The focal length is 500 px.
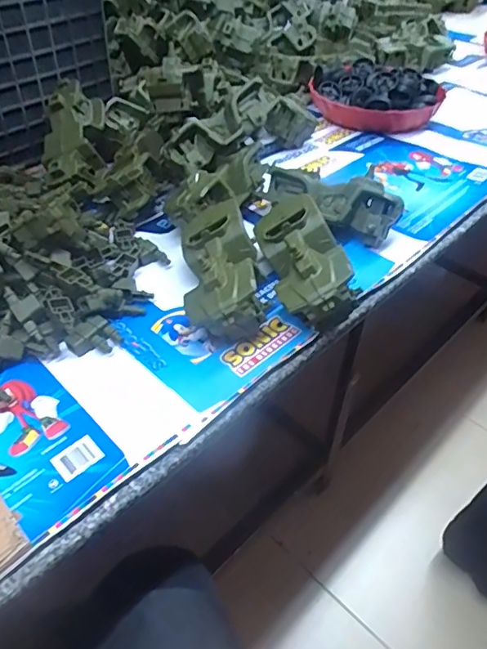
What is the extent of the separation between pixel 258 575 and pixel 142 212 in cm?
77.0

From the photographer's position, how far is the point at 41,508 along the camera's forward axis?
0.379 m

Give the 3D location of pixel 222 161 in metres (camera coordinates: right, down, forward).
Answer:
(-0.028, -0.218, 0.664)

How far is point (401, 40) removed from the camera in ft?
3.503

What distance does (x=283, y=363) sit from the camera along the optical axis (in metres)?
0.486

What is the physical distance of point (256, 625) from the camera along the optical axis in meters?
0.983

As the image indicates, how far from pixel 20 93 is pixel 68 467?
53.9 centimetres

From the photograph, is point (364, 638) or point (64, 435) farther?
point (364, 638)

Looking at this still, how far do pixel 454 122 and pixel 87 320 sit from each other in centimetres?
76.9

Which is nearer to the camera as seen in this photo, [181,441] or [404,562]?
[181,441]

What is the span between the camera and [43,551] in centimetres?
35.4

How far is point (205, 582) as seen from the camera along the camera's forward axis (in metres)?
0.502

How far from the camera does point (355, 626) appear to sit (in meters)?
0.982

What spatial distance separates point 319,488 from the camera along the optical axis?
1146 mm

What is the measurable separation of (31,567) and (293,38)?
98.7 cm

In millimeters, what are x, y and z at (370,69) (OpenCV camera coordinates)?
(233, -467, 911)

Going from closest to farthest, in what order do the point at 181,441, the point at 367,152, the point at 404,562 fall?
1. the point at 181,441
2. the point at 367,152
3. the point at 404,562

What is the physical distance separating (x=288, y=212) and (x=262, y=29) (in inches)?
25.74

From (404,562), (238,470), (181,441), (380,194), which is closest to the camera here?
(181,441)

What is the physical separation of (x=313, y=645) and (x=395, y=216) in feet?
2.777

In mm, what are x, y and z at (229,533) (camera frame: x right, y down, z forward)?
(-28, 407, 969)

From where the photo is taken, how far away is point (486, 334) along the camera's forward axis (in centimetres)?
155.7

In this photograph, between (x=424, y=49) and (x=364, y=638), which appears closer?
(x=364, y=638)
